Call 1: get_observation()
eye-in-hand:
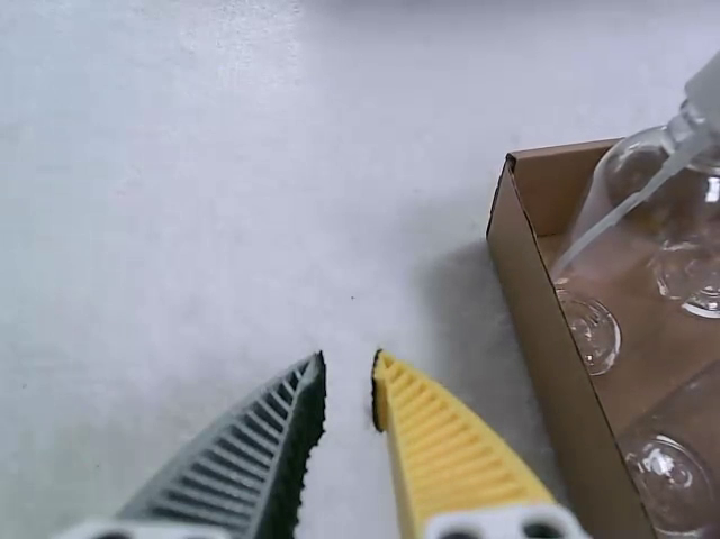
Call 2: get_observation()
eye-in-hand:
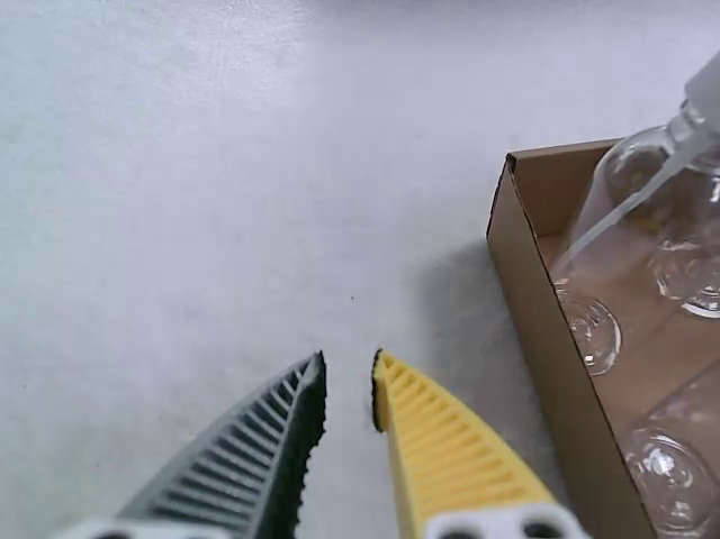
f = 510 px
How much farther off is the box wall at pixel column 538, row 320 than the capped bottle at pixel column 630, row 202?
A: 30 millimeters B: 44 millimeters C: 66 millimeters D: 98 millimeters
B
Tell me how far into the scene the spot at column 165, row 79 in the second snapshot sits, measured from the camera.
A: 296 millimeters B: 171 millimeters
A
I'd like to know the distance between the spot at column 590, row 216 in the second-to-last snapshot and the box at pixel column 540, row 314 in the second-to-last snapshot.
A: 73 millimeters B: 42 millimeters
B
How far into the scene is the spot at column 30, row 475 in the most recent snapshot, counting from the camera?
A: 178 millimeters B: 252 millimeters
A
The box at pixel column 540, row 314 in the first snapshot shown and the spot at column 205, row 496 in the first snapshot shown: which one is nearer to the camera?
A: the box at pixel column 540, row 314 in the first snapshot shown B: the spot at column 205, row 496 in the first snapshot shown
B
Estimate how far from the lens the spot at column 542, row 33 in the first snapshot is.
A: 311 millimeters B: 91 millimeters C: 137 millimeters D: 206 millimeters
A
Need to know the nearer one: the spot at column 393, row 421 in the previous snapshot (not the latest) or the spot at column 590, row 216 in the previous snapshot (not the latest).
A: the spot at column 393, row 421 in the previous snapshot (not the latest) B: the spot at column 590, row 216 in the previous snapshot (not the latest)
A
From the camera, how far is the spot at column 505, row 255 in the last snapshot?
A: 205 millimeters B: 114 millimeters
A
